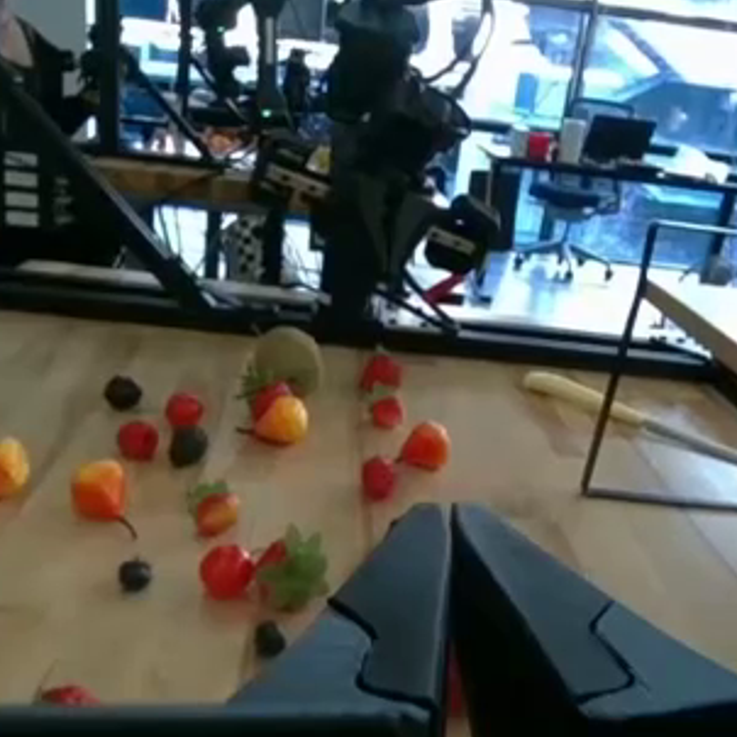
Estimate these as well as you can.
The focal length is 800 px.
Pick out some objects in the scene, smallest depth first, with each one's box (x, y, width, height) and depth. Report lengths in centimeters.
blueberry: [254, 620, 34, 39], 34.4 cm
red strawberry: [256, 527, 71, 86], 36.8 cm
red strawberry: [200, 544, 56, 56], 37.1 cm
blueberry: [117, 559, 34, 34], 37.3 cm
red strawberry: [188, 481, 51, 56], 42.6 cm
red strawberry: [361, 456, 37, 44], 48.5 cm
red strawberry: [117, 420, 42, 41], 49.2 cm
red strawberry: [400, 422, 51, 49], 52.6 cm
red strawberry: [166, 393, 39, 34], 53.0 cm
blueberry: [102, 376, 42, 34], 55.4 cm
red strawberry: [368, 386, 37, 44], 59.4 cm
brown kiwi: [251, 327, 74, 71], 61.5 cm
red strawberry: [359, 351, 44, 42], 64.0 cm
black office chair: [512, 98, 123, 183], 334.7 cm

